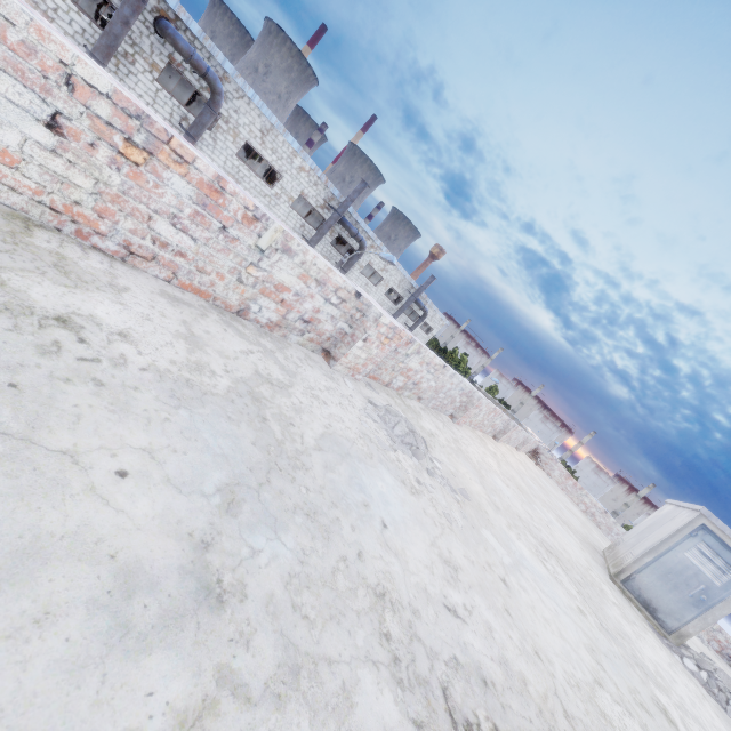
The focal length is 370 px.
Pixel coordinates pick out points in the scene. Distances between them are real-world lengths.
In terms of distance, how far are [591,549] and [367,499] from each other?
30.5 ft

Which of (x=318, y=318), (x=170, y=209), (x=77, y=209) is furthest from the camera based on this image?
(x=318, y=318)

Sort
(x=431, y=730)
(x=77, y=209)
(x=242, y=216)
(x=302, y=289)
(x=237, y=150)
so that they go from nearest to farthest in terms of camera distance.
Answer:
(x=431, y=730)
(x=77, y=209)
(x=242, y=216)
(x=302, y=289)
(x=237, y=150)

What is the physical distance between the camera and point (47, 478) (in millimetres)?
1028

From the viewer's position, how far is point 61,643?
31.5 inches

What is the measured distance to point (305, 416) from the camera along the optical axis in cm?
257

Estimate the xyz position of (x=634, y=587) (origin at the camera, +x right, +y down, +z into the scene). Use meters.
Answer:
(5.44, 4.49, 7.39)

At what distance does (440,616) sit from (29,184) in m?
3.05

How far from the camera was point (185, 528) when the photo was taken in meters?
1.23

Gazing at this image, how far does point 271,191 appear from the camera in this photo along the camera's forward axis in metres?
22.4

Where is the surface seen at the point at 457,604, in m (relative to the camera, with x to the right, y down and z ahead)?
(0.55, 1.43, 2.19)

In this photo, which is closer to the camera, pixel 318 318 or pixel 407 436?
pixel 318 318

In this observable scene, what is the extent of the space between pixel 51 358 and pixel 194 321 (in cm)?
108

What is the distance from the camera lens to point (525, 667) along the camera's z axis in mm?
2240

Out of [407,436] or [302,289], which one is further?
[407,436]

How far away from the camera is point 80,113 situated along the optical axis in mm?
1732

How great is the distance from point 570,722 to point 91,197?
13.2 feet

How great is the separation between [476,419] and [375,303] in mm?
6009

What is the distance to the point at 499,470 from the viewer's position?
753cm

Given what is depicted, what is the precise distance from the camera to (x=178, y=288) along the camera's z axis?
102 inches

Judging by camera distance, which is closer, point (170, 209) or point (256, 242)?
point (170, 209)

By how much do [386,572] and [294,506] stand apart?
0.62m

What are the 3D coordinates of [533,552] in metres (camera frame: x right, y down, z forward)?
(2.09, 2.32, 4.53)
